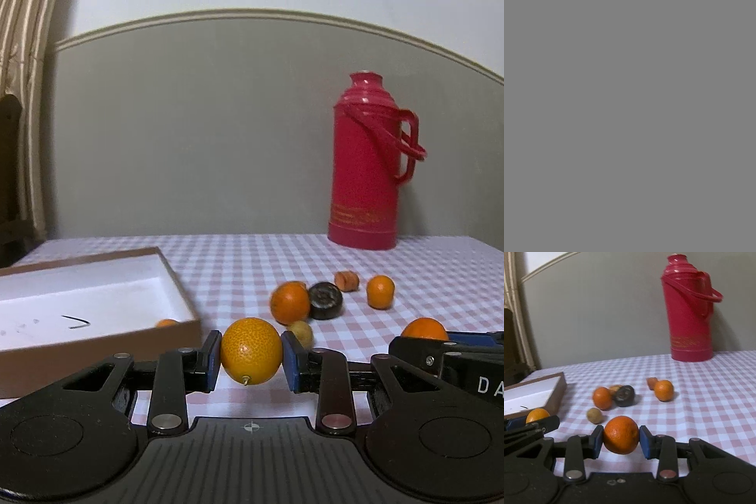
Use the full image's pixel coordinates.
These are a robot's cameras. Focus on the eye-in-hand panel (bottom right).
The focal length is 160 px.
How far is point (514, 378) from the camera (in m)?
0.646
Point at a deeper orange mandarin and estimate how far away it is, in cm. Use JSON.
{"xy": [621, 435], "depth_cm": 12.4}
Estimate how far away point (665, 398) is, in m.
0.271
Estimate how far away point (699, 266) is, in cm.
40.7
